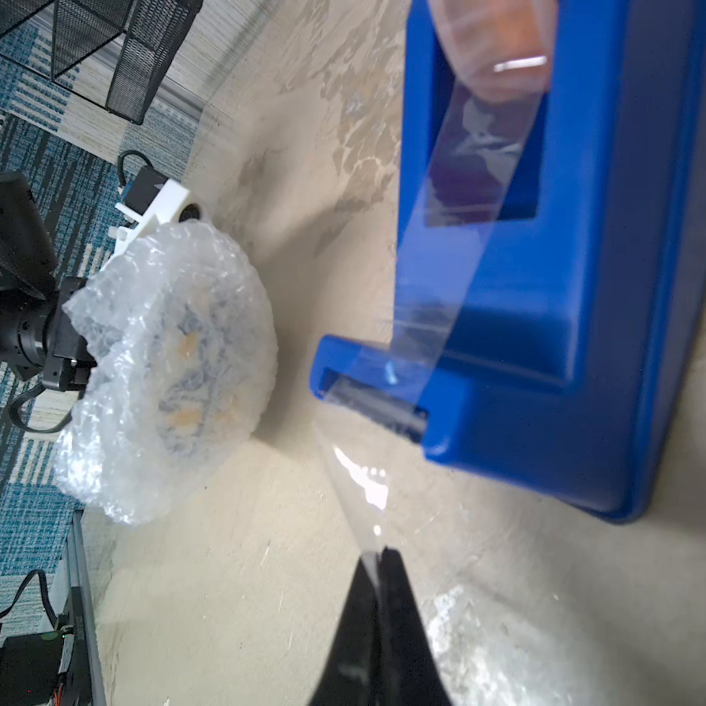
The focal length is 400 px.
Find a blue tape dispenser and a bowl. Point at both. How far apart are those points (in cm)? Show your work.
Blue tape dispenser: at (583, 306), depth ≈ 6.8 cm
Bowl: at (199, 360), depth ≈ 18.1 cm
Offset in the image plane ≈ 11.8 cm
Depth offset = 18.1 - 6.8 = 11.3 cm
Total distance = √(offset in the image plane² + depth offset²) = √(11.8² + 11.3²) = 16.3 cm
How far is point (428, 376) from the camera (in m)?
0.06
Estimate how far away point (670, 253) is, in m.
0.08
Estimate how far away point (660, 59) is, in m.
0.07
